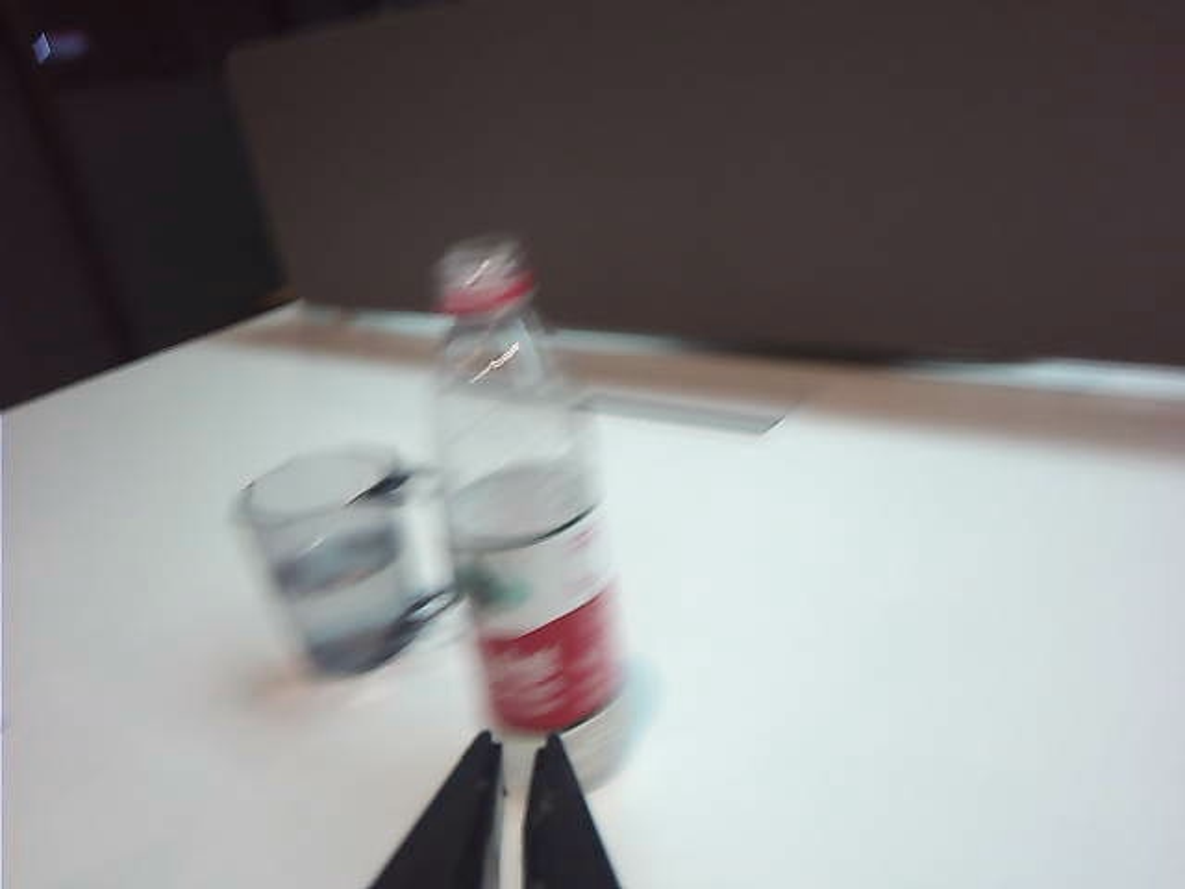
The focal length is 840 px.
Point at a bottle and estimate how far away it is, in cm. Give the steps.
Pixel: (532, 563)
Endpoints: (447, 496), (593, 472)
Size in the image = √((593 − 447)² + (496 − 472)²) = 148 px
Physical size ≈ 5.6 cm
Depth = focal length × physical size / size in the image = 840 × 5.6 / 148 = 31.8 cm
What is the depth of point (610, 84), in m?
0.75
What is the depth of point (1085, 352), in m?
0.62
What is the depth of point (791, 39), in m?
0.64
